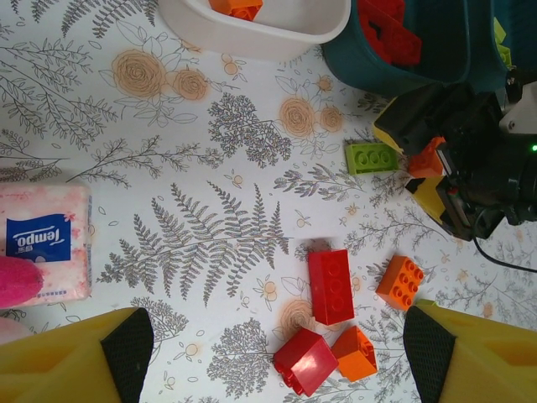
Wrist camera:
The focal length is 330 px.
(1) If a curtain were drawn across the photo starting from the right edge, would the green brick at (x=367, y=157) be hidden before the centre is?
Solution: yes
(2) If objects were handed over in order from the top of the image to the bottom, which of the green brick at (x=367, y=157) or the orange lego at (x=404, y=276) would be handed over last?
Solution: the orange lego
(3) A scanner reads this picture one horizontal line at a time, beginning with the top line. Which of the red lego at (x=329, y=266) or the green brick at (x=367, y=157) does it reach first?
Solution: the green brick
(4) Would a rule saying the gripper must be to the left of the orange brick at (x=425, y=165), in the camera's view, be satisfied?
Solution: yes
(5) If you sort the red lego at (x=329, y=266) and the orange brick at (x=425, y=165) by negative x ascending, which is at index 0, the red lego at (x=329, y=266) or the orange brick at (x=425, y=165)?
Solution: the orange brick
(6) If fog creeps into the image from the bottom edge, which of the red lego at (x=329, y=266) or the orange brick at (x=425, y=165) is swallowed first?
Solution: the red lego
